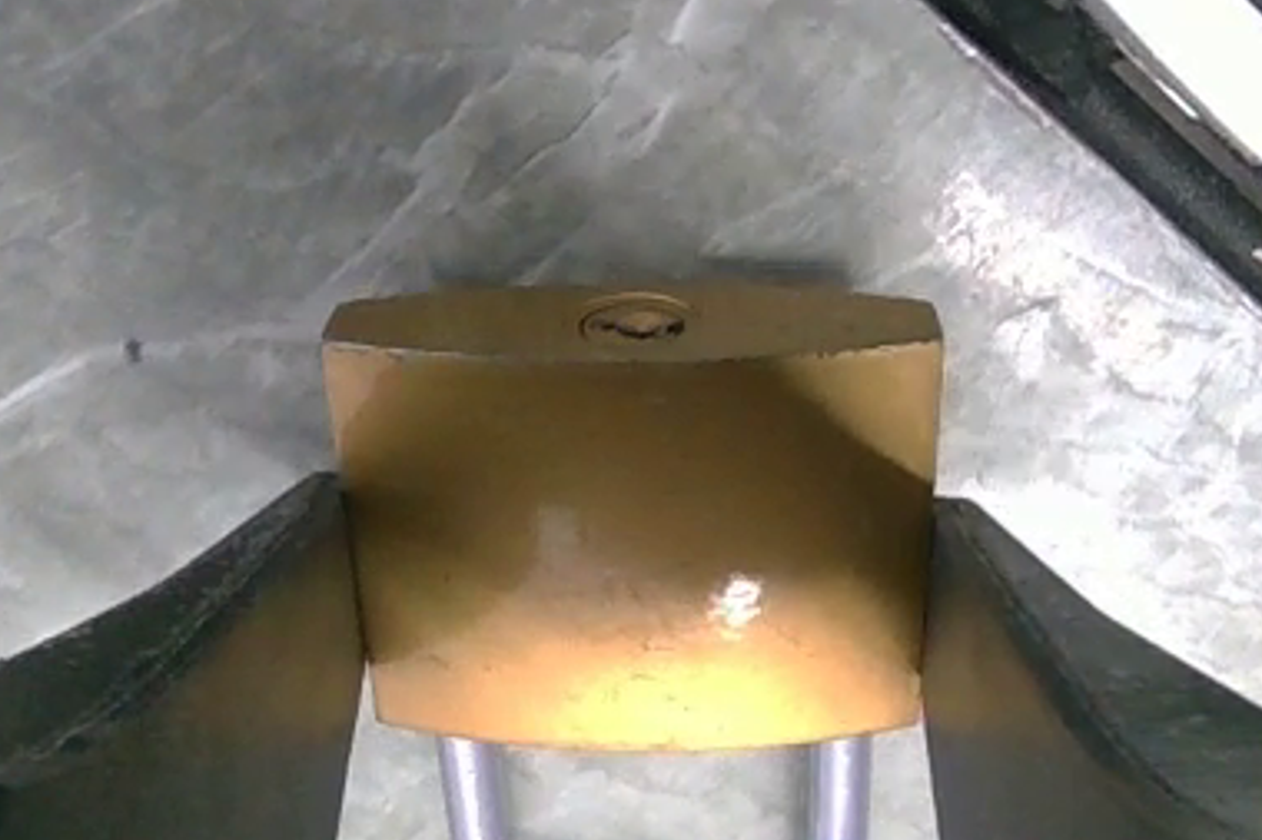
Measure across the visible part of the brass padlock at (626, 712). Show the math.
Physical size: about 5.3 cm
Edge pixels: (376, 712), (914, 712)
Size in pixels = 914 - 376 = 538 px
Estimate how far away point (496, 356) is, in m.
0.125
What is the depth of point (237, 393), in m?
0.151
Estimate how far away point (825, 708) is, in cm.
13.9
